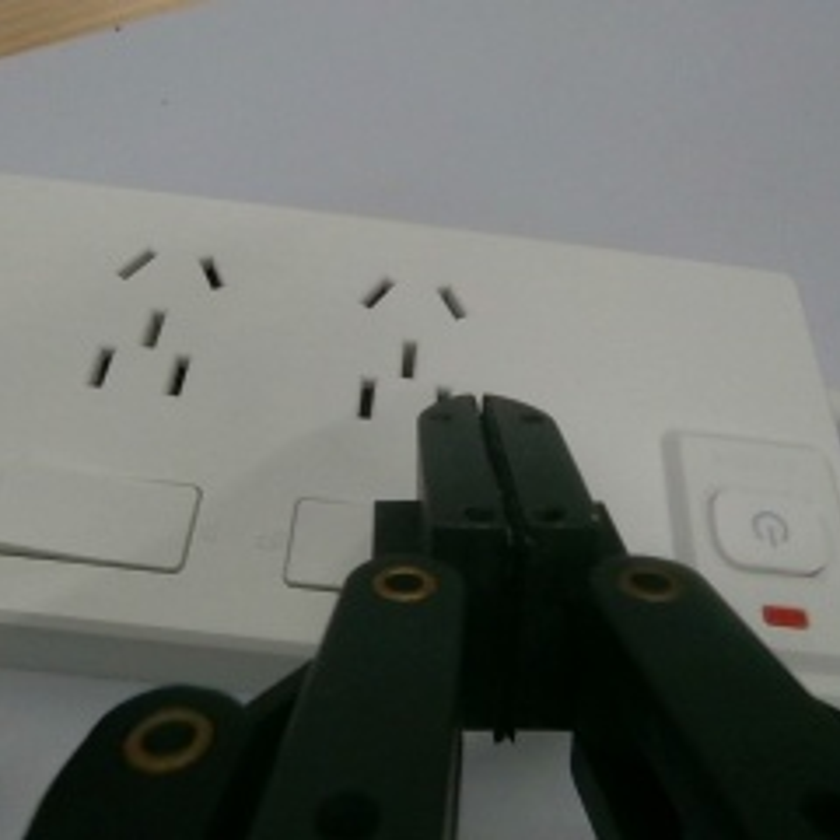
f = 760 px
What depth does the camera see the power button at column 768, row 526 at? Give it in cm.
The power button at column 768, row 526 sits about 11.9 cm away.
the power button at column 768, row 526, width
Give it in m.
0.018 m
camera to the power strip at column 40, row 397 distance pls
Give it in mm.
The power strip at column 40, row 397 sits about 120 mm away.
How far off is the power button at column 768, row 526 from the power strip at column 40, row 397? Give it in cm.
About 11.7 cm.
